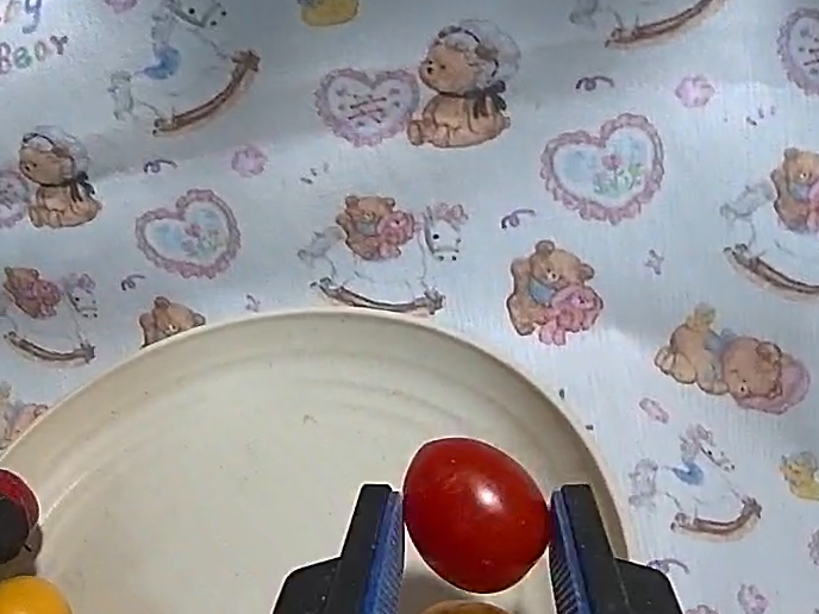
<question>Would a robot that picked up the bowl seen at (207, 468) and carried it to the cherry tomato seen at (471, 505) need to move it farther from the camera or closer to the camera?
1: closer
2: farther</question>
<answer>1</answer>
<question>The cherry tomato seen at (471, 505) stays put; if you carried the bowl seen at (207, 468) there, would you move it right or left across the image?
1: right
2: left</question>
<answer>1</answer>
<question>Is the cherry tomato seen at (471, 505) too wide to fit between gripper fingers opened all the way to 6 cm?
1: No
2: Yes</question>
<answer>1</answer>
